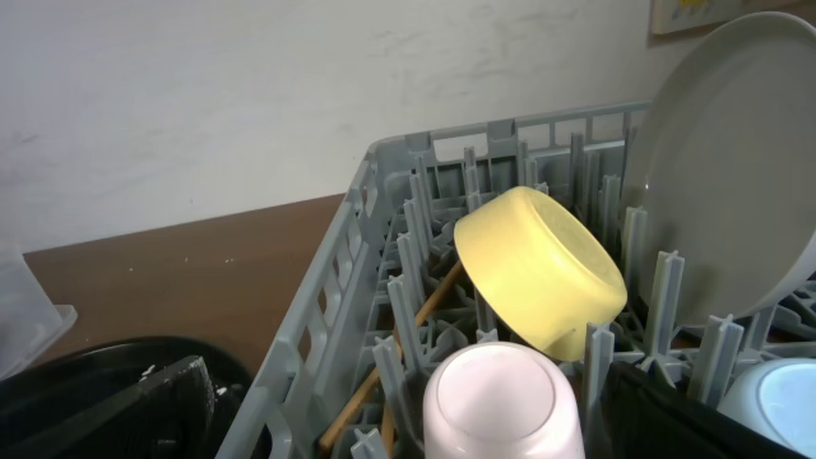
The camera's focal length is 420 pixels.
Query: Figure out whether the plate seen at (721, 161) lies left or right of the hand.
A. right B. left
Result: A
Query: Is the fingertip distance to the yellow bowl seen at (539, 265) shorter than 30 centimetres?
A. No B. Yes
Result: B
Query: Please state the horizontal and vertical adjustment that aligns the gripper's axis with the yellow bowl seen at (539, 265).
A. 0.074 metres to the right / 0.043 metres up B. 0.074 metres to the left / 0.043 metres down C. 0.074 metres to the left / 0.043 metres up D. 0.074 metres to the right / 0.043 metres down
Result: D
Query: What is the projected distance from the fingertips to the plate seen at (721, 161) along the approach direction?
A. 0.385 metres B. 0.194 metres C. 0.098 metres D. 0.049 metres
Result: B
